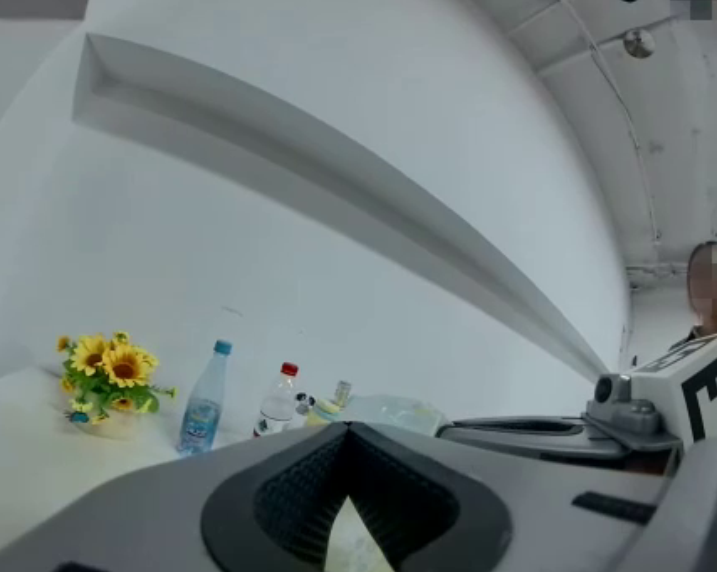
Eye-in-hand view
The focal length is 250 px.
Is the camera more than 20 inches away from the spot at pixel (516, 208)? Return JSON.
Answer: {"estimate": true}
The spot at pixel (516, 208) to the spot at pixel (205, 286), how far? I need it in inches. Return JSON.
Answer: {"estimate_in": 40.8}
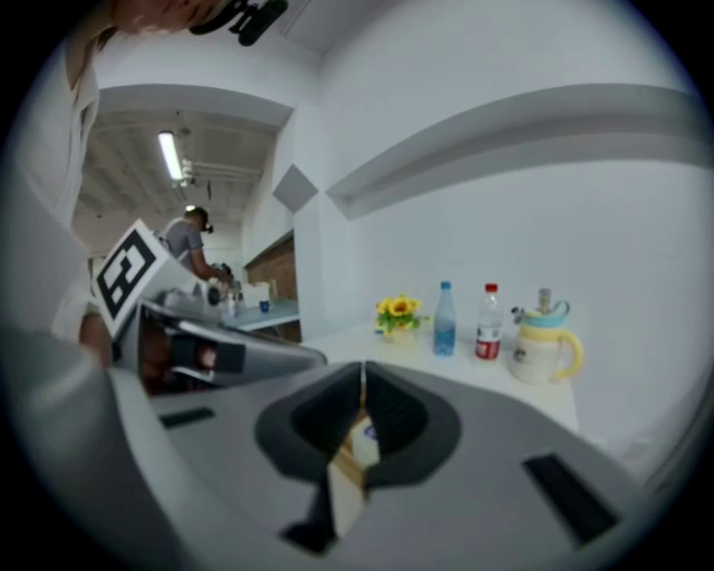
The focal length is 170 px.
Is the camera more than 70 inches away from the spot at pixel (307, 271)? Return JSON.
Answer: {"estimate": false}
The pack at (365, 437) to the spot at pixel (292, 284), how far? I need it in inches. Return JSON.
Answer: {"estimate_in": 69.4}
